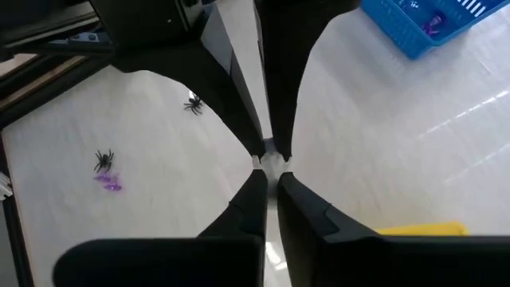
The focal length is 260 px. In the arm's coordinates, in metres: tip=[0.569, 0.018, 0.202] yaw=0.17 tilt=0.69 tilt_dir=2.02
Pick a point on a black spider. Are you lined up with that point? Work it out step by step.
Black spider: pixel (105, 158)
Spot straight below the gripper: (301, 210)
Offset right in the image ≈ -0.262 m
Offset up in the image ≈ 0.070 m
Image right, in the arm's axes = (cos(yaw), sin(yaw)) = (cos(0.17), sin(0.17)) = (0.986, 0.169)
Image up, in the arm's axes = (-sin(yaw), cos(yaw)) = (-0.169, 0.986)
Move = offset right × image right + offset up × image up = -0.262 × (0.986, 0.169) + 0.070 × (-0.169, 0.986) = (-0.270, 0.025) m
Target = tip + move = (0.569, 0.018) + (-0.270, 0.025) = (0.299, 0.043) m
Distance to move = √((-0.270)² + 0.025²) = 0.271 m
Lined up (within 0.02 m)? 0.271 ≥ 0.02, so no
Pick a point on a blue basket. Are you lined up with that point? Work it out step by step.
Blue basket: pixel (401, 16)
Spot straight below the gripper: (301, 210)
Offset right in the image ≈ 0.120 m
Offset up in the image ≈ 0.199 m
Image right, in the arm's axes = (cos(yaw), sin(yaw)) = (cos(0.17), sin(0.17)) = (0.986, 0.169)
Image up, in the arm's axes = (-sin(yaw), cos(yaw)) = (-0.169, 0.986)
Move = offset right × image right + offset up × image up = 0.120 × (0.986, 0.169) + 0.199 × (-0.169, 0.986) = (0.085, 0.216) m
Target = tip + move = (0.569, 0.018) + (0.085, 0.216) = (0.654, 0.234) m
Distance to move = √(0.085² + 0.216²) = 0.232 m
Lined up (within 0.02 m)? 0.232 ≥ 0.02, so no
